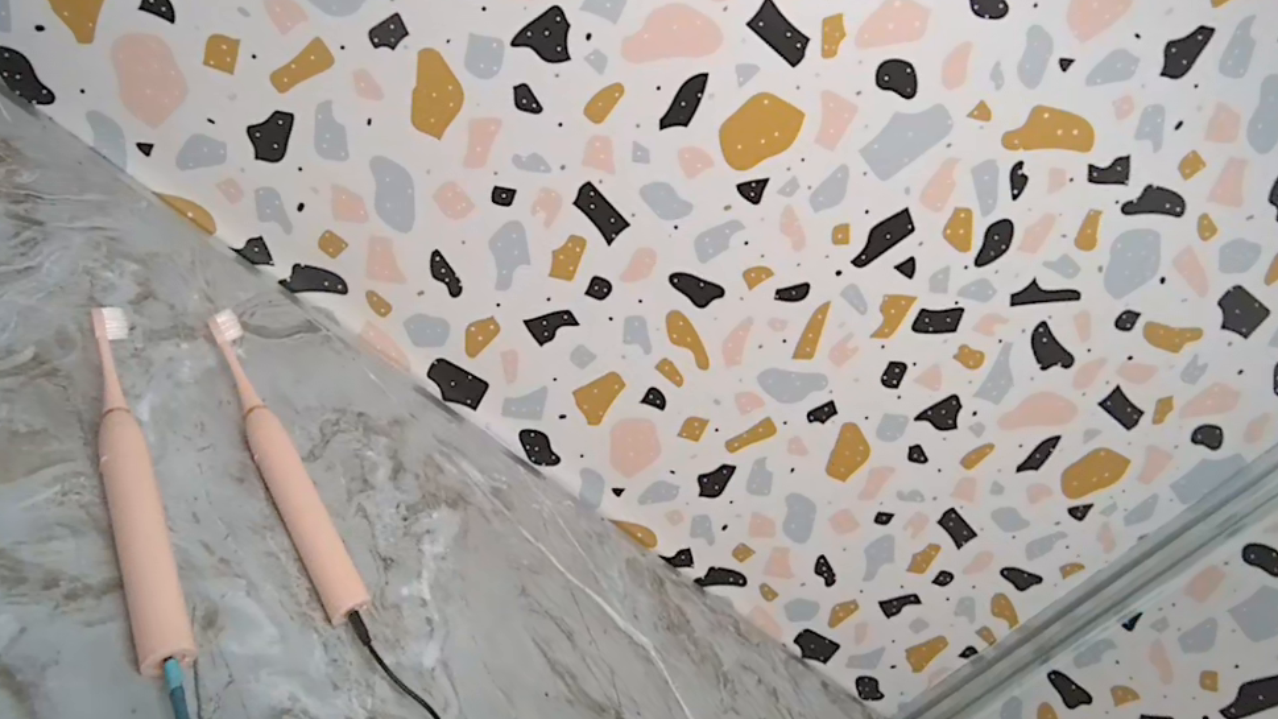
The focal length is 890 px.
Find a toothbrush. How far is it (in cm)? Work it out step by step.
Location: (269, 442)
Edges: (212, 319), (352, 614)
Size in the image = sqrt((352 - 212)^2 + (614 - 319)^2) = 327 px
Actual size: about 20.5 cm
Distance from the camera = focal length * actual size / size in the image = 890 * 20.5 / 327 = 55.8 cm
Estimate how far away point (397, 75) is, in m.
0.66
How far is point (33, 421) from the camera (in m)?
0.45
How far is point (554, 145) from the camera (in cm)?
69.3
